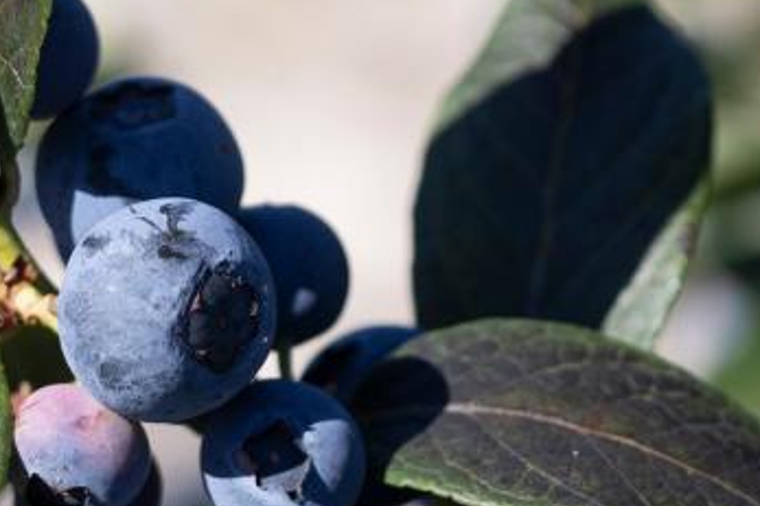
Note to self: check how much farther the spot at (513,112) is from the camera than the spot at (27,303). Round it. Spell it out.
Two inches.
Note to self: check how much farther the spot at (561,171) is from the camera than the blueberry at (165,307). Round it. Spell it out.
Three inches.
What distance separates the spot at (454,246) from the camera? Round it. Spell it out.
Fourteen inches.
